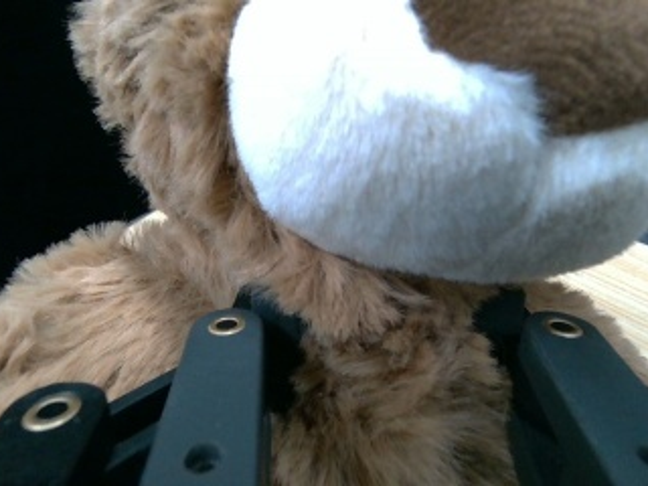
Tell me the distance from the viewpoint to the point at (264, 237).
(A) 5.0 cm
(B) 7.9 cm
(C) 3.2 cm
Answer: B
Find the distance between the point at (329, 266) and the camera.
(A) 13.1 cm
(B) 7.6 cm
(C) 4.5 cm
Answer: B
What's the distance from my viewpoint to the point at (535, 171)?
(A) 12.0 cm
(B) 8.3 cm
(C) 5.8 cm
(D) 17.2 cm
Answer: C
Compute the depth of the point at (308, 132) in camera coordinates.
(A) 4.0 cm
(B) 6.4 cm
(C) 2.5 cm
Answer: B
